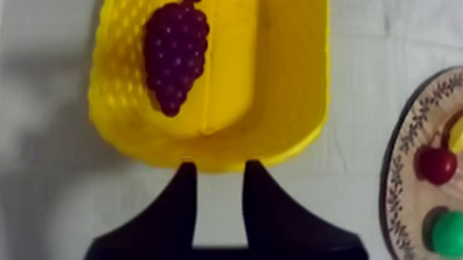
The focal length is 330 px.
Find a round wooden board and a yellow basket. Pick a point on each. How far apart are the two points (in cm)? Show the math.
Round wooden board: pixel (460, 91), depth: about 35.8 cm
Yellow basket: pixel (252, 116), depth: about 35.3 cm
Difference in the image plane: about 30.7 cm
Depth difference = 35.8 - 35.3 = 0.5 cm
Total distance = sqrt(difference in the image plane^2 + depth difference^2) = sqrt(30.7^2 + 0.5^2) = 30.7 cm
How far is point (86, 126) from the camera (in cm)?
36.2
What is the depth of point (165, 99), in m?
0.318
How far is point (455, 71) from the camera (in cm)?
35.8
